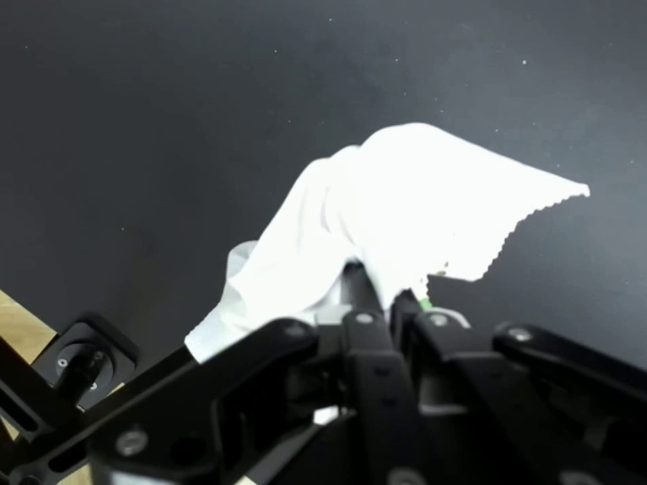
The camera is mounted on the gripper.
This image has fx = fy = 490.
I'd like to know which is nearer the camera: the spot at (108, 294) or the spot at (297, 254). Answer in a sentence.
The spot at (297, 254) sits closer.
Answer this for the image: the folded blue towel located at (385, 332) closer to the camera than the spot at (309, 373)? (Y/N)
I don't see any folded blue towel in this image.
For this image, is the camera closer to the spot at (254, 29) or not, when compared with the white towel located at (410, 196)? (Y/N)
N
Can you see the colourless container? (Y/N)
N
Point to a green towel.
I can't find the green towel in this picture.
